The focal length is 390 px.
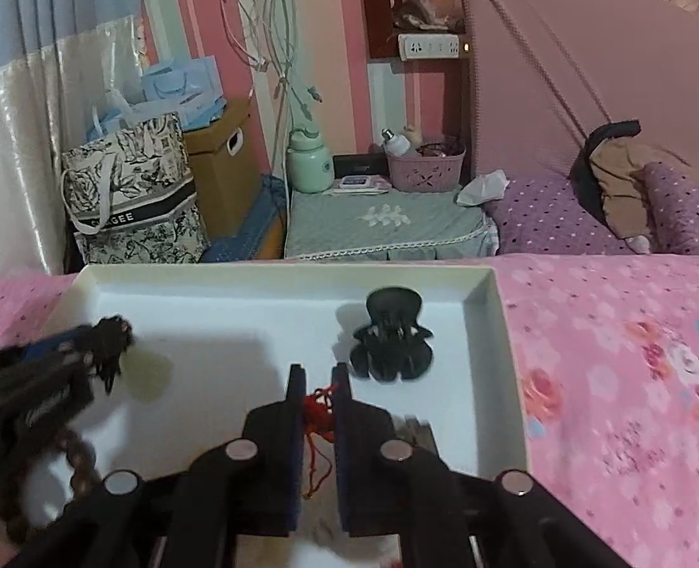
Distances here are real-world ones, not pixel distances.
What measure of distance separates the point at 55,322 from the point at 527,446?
0.335 meters

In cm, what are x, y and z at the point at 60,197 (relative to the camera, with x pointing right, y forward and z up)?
(-52.8, 56.6, 15.6)

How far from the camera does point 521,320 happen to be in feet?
0.844

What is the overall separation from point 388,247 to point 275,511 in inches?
30.20

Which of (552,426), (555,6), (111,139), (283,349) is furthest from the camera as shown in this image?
(555,6)

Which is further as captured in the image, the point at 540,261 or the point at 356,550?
the point at 540,261

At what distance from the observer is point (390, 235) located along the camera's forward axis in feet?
2.758

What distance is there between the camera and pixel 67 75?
52.7 cm

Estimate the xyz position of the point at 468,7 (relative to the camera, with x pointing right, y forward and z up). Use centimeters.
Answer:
(27.5, 67.7, 59.8)

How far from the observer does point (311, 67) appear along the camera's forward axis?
0.866 m

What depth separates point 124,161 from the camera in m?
0.576

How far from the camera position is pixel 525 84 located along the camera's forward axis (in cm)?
75.3

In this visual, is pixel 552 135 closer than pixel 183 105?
No

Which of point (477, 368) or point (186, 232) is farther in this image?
point (186, 232)

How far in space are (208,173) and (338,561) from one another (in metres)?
0.760

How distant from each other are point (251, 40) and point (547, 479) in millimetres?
1012

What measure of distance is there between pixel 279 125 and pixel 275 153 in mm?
83

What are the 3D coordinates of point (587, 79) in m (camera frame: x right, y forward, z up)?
(0.592, 0.730, 0.484)

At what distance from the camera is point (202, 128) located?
720 millimetres

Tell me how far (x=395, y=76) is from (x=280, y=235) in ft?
1.628

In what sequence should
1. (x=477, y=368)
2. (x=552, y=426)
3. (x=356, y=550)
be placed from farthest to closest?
(x=477, y=368) > (x=552, y=426) > (x=356, y=550)

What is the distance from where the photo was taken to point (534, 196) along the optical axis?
31.79 inches

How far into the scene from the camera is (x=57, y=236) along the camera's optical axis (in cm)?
50.6
